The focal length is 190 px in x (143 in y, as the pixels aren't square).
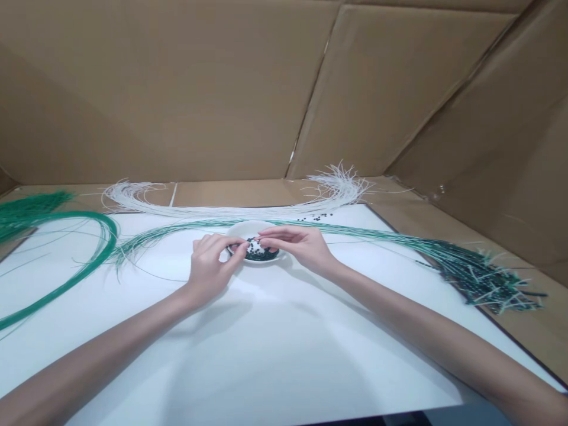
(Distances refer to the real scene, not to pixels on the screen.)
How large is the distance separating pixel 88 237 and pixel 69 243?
0.113 feet

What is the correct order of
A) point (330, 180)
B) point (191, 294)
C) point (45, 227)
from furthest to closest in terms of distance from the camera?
point (330, 180)
point (45, 227)
point (191, 294)

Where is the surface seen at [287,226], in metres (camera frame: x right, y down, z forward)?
(0.003, 0.025, 0.270)

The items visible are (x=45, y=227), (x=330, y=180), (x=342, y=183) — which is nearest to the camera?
(x=45, y=227)

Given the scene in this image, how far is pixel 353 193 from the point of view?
560 mm

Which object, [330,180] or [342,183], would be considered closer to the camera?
[342,183]

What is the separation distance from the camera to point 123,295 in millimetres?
237

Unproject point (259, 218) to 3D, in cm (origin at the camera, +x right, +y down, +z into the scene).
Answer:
(-5.8, 1.8, 43.9)

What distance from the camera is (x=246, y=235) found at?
1.094 ft

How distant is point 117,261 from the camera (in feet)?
0.874

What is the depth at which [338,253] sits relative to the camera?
15.03 inches

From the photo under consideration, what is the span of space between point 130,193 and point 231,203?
0.789 m

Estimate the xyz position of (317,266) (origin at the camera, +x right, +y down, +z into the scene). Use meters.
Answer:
(0.040, 0.090, 0.258)

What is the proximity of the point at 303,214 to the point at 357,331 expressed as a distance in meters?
0.292

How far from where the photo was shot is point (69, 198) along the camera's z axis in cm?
35.3

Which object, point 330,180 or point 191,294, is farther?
point 330,180

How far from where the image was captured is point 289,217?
1.530 feet

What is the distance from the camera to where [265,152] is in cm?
114.6

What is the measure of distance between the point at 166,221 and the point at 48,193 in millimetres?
370

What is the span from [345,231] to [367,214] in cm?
11.1

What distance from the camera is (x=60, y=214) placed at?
0.312 m

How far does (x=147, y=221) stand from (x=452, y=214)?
2.417 feet

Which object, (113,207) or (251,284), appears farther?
(113,207)
